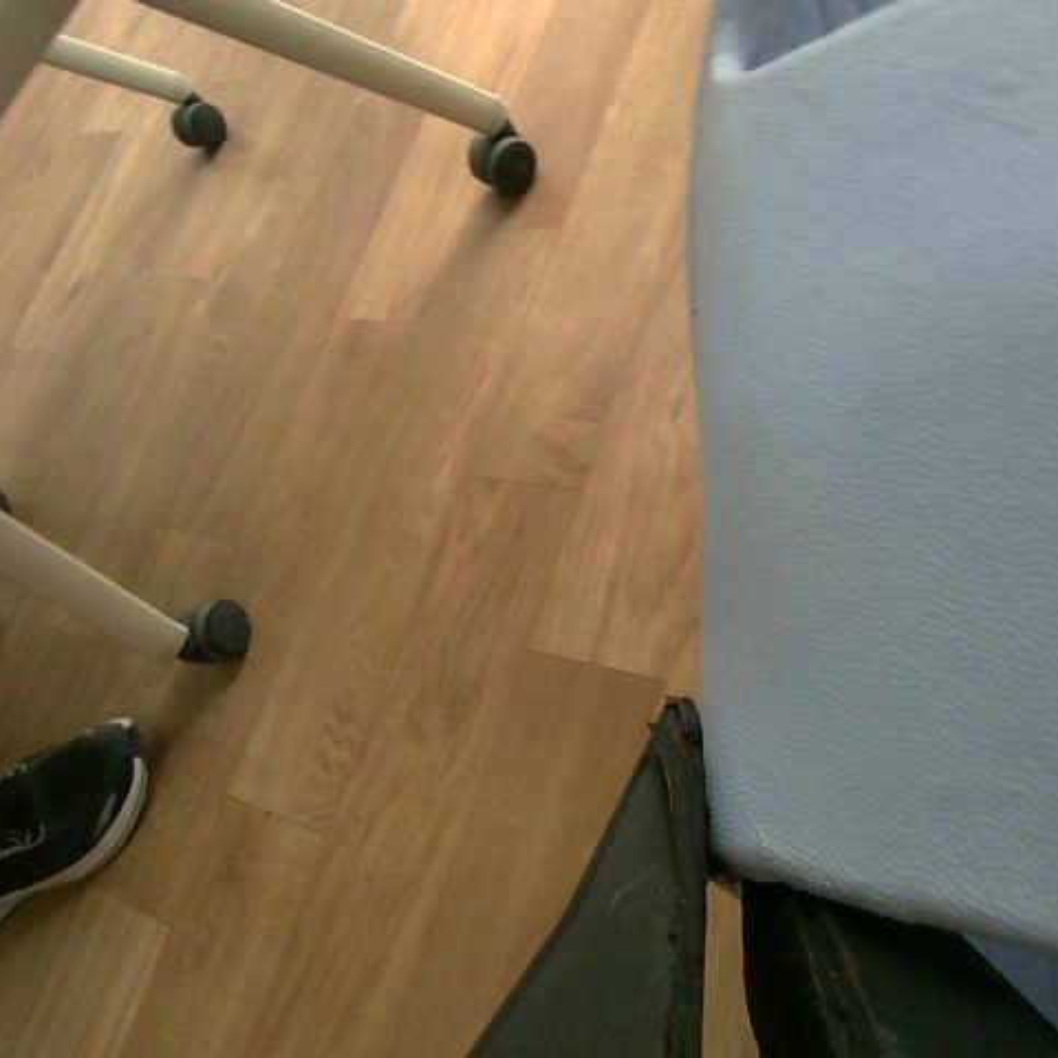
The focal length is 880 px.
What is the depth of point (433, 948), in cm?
57.6
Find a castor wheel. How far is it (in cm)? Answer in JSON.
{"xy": [199, 122], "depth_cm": 95.4}
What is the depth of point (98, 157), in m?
1.107
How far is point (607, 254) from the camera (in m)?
0.722
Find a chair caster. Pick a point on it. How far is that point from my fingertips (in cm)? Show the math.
Where the fingertips would meet: at (710, 727), depth ≈ 10.2 cm
Chair caster: at (503, 159), depth ≈ 72.5 cm
Ahead = object depth − fingertip depth = 72.5 − 10.2 = 62.3 cm
Right of the fingertips ≈ -11.6 cm
Down from the fingertips ≈ -33.7 cm
Total distance = √(ahead² + right² + down²) = √(62.3² + (-11.6)² + (-33.7)²) = 71.8 cm
